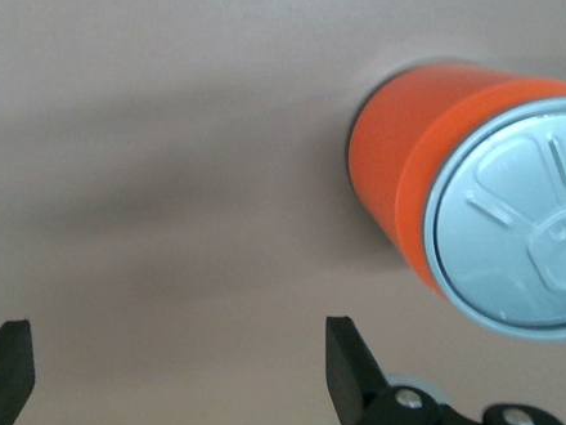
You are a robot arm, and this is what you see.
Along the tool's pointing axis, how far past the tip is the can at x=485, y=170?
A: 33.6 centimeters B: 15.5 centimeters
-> B
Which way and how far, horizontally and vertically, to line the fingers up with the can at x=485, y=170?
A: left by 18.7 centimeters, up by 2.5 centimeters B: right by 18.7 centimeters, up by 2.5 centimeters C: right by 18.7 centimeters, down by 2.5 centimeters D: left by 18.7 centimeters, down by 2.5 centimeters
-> B
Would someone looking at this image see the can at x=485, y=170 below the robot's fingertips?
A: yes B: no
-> B
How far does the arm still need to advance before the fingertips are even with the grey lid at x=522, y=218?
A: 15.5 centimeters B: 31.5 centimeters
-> A
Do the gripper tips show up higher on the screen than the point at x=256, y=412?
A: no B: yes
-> B
